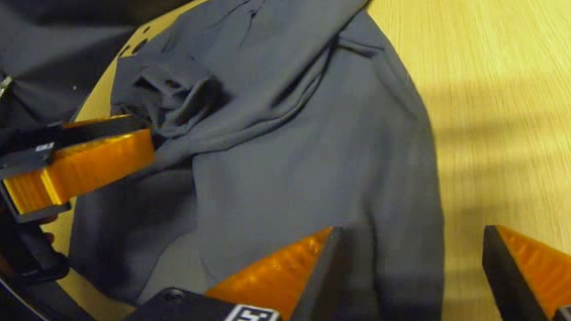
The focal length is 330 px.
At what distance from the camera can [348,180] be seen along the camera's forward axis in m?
0.22

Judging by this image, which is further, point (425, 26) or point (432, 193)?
point (425, 26)

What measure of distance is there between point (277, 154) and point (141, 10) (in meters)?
0.72

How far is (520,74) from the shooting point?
7.35 inches

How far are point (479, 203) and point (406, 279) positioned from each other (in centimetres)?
6.9

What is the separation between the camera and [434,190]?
18.7cm

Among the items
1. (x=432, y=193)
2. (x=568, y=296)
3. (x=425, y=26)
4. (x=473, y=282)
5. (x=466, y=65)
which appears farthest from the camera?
(x=425, y=26)

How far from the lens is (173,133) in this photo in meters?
0.32

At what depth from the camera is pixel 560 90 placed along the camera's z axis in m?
0.16

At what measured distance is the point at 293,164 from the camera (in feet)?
0.86

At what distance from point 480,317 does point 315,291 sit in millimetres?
110

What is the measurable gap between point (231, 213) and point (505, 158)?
0.694 ft

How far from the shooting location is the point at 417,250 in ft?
0.58

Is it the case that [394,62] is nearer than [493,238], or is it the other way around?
[493,238]

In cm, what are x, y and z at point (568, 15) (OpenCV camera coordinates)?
(24.5, -14.1, 17.7)

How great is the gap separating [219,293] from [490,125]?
0.20 m

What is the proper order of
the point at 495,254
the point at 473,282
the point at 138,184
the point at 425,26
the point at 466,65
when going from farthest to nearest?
the point at 138,184, the point at 425,26, the point at 466,65, the point at 473,282, the point at 495,254

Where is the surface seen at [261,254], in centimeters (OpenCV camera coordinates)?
(-2.2, 7.9, 23.4)

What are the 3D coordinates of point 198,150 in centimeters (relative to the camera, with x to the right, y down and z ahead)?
(-8.6, -0.7, 31.1)

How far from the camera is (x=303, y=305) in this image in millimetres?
96

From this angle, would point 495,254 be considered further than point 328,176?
No

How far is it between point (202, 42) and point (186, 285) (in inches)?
15.98

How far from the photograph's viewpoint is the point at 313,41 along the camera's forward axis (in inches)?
11.38
